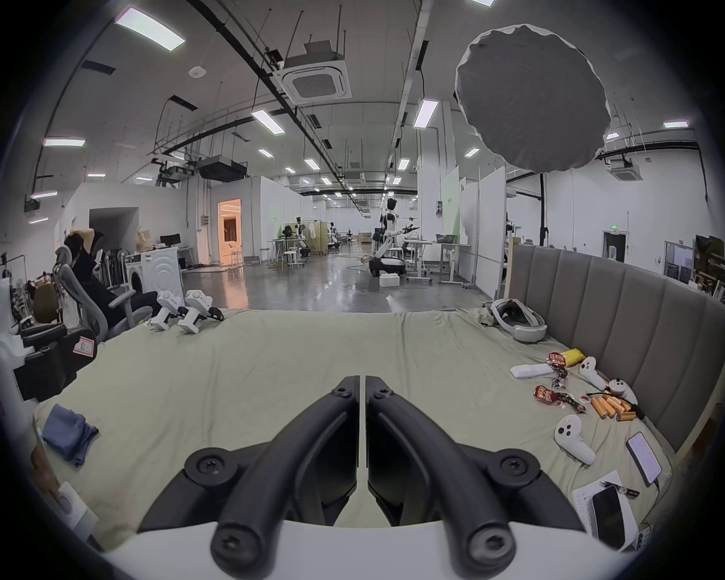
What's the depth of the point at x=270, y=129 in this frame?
roughly 3.7 metres
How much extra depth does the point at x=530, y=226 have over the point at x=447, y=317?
roughly 5.7 metres
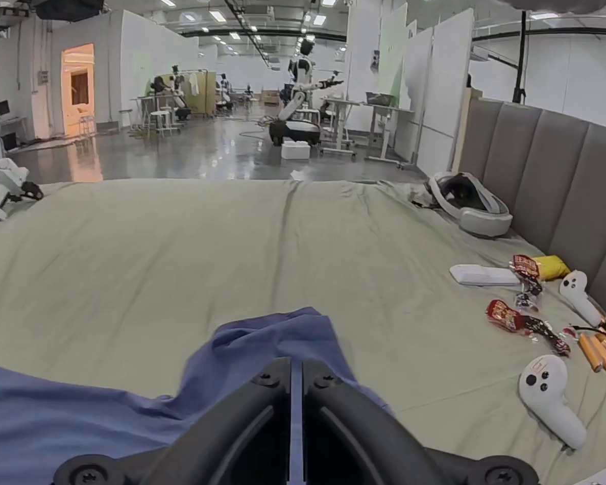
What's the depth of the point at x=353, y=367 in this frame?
roughly 0.3 metres
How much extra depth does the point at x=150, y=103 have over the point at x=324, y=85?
roughly 1.7 metres
